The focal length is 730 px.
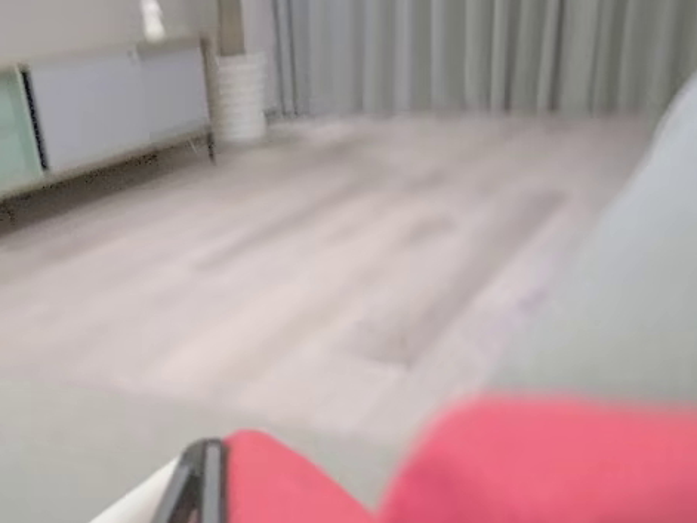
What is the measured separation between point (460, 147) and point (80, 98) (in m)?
1.412

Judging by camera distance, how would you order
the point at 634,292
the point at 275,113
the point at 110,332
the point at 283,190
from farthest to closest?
1. the point at 275,113
2. the point at 283,190
3. the point at 110,332
4. the point at 634,292

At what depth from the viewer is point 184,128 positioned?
114.49 inches

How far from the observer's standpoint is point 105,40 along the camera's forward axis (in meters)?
2.930

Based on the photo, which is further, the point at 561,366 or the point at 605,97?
the point at 605,97

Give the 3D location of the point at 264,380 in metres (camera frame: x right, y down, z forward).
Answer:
(-0.141, 0.199, 1.227)

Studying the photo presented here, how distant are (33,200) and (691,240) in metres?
2.534

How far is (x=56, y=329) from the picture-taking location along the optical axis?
1.485 meters

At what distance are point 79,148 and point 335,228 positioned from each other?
967 mm

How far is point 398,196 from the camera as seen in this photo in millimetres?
2346

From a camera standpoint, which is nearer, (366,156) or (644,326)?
(644,326)

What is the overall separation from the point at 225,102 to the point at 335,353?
218.3cm

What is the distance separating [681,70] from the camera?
3.323 m

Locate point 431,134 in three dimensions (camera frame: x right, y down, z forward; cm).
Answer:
(32.7, -51.3, 329.1)

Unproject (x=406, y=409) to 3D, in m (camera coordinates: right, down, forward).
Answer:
(0.088, 0.223, 1.113)

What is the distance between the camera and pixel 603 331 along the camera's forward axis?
1.740ft

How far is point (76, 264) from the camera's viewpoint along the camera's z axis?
6.259 feet

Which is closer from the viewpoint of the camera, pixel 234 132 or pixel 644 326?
pixel 644 326

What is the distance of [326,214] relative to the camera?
2.207m

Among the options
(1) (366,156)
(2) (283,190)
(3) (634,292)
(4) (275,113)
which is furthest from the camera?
(4) (275,113)

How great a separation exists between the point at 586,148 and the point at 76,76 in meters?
1.741

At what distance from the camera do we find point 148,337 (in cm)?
142.9

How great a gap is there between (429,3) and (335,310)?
99.71 inches
